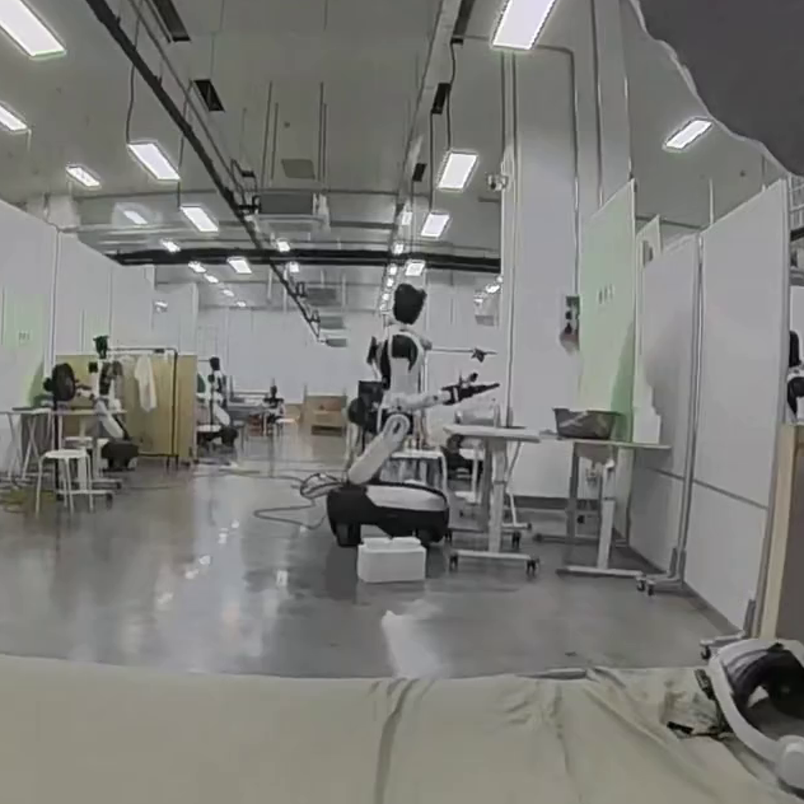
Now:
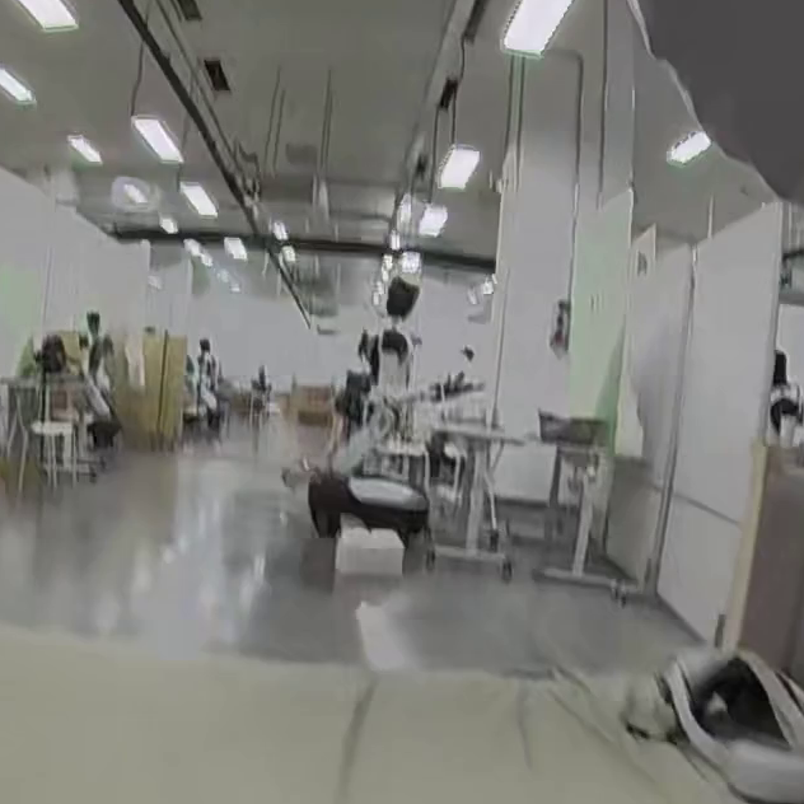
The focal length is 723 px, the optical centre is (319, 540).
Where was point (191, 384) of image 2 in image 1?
[203, 402]
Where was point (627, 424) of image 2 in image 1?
[644, 414]
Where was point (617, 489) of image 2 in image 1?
[637, 480]
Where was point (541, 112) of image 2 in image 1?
[535, 109]
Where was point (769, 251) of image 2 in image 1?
[775, 231]
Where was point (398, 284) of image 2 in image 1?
[404, 289]
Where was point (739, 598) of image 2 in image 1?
[772, 583]
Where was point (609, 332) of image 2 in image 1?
[619, 324]
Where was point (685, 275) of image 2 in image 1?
[691, 262]
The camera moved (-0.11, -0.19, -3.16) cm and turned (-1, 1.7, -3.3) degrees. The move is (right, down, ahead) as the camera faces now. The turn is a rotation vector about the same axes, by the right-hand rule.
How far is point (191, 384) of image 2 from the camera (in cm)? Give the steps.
Same point in image 1: (203, 402)
Lens distortion: small
Without the rotation = (203, 402) rotated by (1, -1.7, 3.3) degrees = (189, 381)
Disparity in y = 381 - 384 = -3 px, too small to triangulate
Estimated depth ≈ 709.5 cm
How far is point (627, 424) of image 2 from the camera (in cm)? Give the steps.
Same point in image 1: (644, 414)
Lens distortion: too large to triangulate
Estimated depth ≈ 354.0 cm
